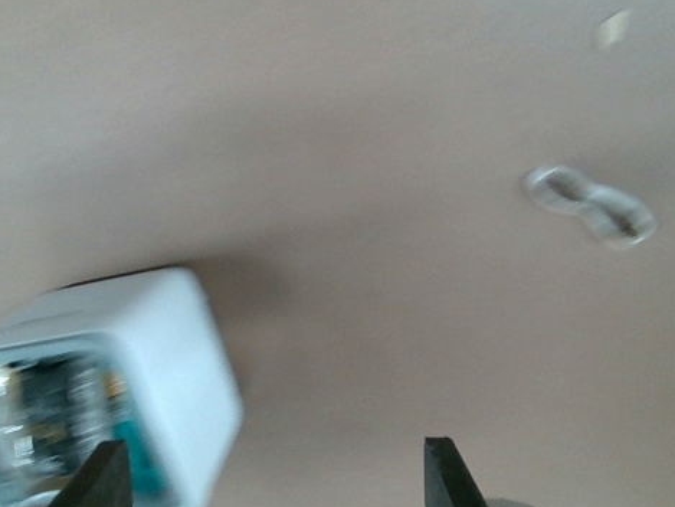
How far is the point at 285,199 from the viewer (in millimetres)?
375

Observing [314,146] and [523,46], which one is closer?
[523,46]

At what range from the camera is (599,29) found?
0.312 meters

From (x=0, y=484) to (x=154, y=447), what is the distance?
0.447 ft

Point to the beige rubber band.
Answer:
(587,203)

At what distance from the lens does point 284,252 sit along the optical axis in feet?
1.277

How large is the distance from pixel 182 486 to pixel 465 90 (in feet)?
0.955

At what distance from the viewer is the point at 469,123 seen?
13.40 inches

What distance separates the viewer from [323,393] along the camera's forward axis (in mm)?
427

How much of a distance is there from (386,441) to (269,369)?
4.19 inches

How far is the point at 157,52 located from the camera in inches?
13.82

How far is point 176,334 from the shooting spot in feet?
1.168

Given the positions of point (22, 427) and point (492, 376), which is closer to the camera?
point (22, 427)

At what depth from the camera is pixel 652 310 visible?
0.366 m

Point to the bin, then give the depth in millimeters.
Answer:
(189,363), 365 millimeters

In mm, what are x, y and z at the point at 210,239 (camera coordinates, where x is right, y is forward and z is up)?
(-90, 393, 10)

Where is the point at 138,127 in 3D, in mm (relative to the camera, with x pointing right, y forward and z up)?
(-135, 371, 85)

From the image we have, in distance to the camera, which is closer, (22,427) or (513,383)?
(22,427)

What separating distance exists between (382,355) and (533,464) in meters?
0.142
